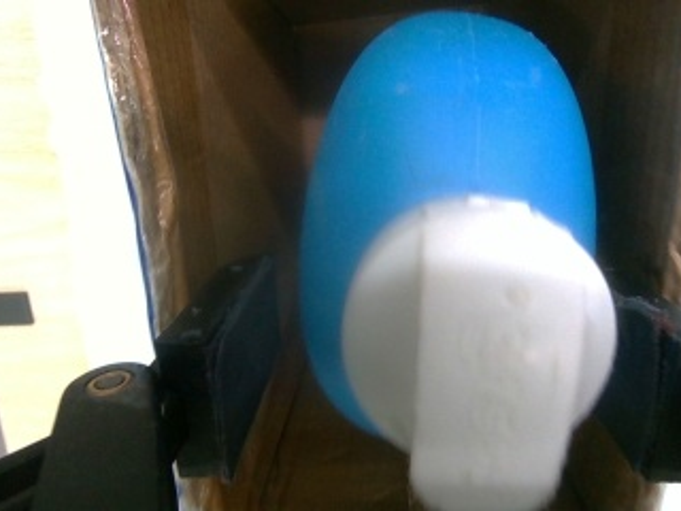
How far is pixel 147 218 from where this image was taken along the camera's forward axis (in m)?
0.09

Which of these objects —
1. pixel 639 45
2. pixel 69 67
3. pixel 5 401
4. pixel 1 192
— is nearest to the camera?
pixel 639 45

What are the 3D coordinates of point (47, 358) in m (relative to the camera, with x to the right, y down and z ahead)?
(-0.187, 0.066, 0.307)

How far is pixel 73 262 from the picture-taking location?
0.940 ft

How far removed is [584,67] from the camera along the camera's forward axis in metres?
0.09

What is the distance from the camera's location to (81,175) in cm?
26.4

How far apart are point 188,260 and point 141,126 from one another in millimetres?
25

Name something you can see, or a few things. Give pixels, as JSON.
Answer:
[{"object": "blue bottle", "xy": [452, 160]}, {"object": "white cap", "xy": [484, 341]}]

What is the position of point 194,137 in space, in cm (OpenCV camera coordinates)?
(-3.1, -2.6, 10.2)

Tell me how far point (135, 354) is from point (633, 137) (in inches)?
11.06

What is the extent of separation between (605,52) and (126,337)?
27.9cm

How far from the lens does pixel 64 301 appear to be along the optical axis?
0.967 ft

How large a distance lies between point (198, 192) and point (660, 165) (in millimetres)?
90

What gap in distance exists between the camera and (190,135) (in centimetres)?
10.0

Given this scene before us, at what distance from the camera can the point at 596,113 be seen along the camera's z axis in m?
0.10

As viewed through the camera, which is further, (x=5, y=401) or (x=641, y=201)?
(x=5, y=401)

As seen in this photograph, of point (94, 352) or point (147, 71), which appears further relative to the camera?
point (94, 352)

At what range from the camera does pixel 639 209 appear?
7.5 cm
